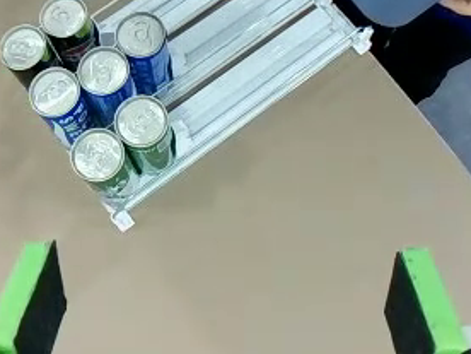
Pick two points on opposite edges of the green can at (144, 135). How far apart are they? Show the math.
Actual span ≈ 4.7 cm
Opposite edges: (125, 145), (169, 122)
Apparent span = √((169 − 125)² + (145 − 122)²) = 50 px
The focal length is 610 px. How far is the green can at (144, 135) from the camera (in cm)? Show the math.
Depth = focal length × actual span / apparent span = 610 × 4.7 / 50 = 57.3 cm
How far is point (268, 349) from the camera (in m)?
0.64
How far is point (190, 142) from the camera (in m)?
0.71
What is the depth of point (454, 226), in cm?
68.1
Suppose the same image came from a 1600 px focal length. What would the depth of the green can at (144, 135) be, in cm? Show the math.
Depth = focal length × actual span / apparent span = 1600 × 4.7 / 50 = 150.4 cm
